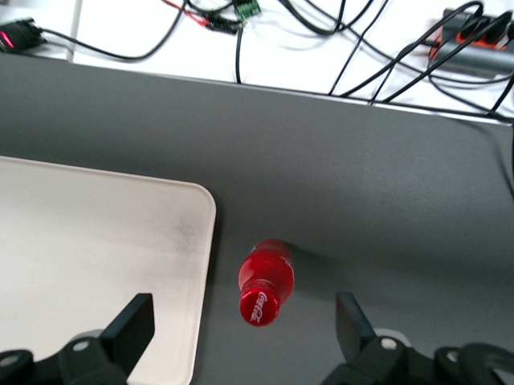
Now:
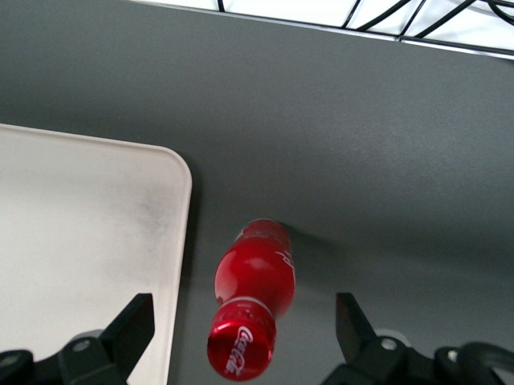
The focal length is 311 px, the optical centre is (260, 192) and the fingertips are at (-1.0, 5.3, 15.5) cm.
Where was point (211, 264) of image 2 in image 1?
[230, 274]
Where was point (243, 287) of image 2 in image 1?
[259, 276]
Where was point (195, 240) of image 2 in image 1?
[217, 256]
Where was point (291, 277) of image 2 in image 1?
[290, 274]
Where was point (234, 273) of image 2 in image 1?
[252, 268]
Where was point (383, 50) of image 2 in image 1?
[359, 111]
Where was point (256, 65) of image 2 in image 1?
[264, 122]
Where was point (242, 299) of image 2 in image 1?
[259, 280]
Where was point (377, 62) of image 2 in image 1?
[355, 120]
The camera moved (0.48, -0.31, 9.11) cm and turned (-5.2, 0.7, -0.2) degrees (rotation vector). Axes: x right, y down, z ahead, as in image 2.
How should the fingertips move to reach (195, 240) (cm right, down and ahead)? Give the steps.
In image 1: (217, 256)
Lens distortion: small
Corrected for the turn = (217, 256) rotated by (5.2, -0.7, 0.2) degrees = (214, 227)
Parallax in x = 214 - 195 = 19 px
Pixels from centre = 214 - 260 = -46 px
Depth = (focal length · move right - pixels from centre · move ahead) / parallax = (311 · 0.48 - (-46) · 9.11) / 19 = (149.28 - (-419.06)) / 19 = 568.34 / 19 = 29.9 cm
Right of the camera = (x - centre x) · depth / focal length = (195 - 260) · 29.9 / 311 = -6.2 cm
Down from the camera = (y - centre y) · depth / focal length = (240 - 192) · 29.9 / 311 = 4.6 cm
From the fingertips = (right, down, depth) - fingertips = (-6.2, 4.6, 29.9) - (-1.0, 5.3, 15.5) = (-5.2, -0.7, 14.4) cm
Would the fingertips close on that exact spot? no
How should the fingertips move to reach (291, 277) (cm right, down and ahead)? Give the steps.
In image 1: (290, 274)
Lens distortion: small
Corrected for the turn = (290, 274) rotated by (5.2, -0.7, 0.2) degrees = (285, 244)
Parallax in y = 244 - 277 = -33 px
Pixels from centre = 244 - 192 = 52 px
Depth = (focal length · move down - pixels from centre · move ahead) / parallax = (311 · (-0.31) - 52 · 9.11) / (-33) = (-96.41 - 473.72) / (-33) = -570.13 / (-33) = 17.3 cm
Right of the camera = (x - centre x) · depth / focal length = (291 - 260) · 17.3 / 311 = 1.7 cm
Down from the camera = (y - centre y) · depth / focal length = (277 - 192) · 17.3 / 311 = 4.7 cm
From the fingertips = (right, down, depth) - fingertips = (1.7, 4.7, 17.3) - (-1.0, 5.3, 15.5) = (2.7, -0.6, 1.8) cm
Would the fingertips close on that exact spot? no
